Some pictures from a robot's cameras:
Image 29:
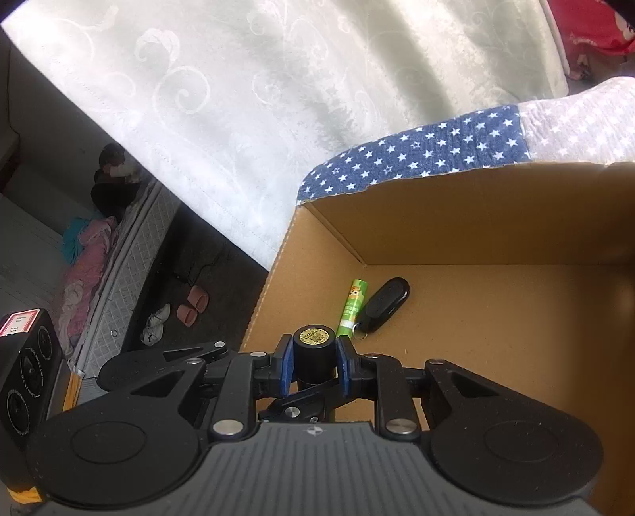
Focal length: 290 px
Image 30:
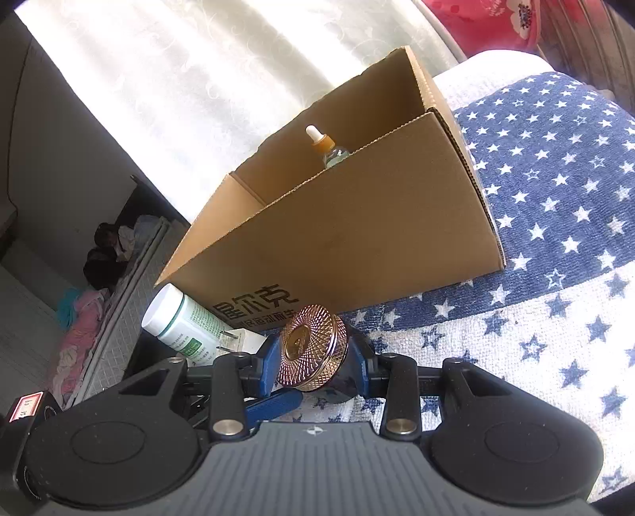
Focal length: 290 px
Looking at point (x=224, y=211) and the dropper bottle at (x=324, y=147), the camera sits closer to the dropper bottle at (x=324, y=147).
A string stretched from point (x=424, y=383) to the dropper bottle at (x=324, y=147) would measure 26.8 centimeters.
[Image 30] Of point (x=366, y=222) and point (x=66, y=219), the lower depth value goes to point (x=366, y=222).
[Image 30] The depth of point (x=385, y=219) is 14.9 centimeters.
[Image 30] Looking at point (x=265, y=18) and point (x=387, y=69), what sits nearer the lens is point (x=387, y=69).
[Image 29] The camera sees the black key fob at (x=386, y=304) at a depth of 26.1 centimeters.
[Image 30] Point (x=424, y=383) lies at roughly 8.5 centimeters from the camera.
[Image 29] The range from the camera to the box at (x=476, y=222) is 19.2 centimeters.
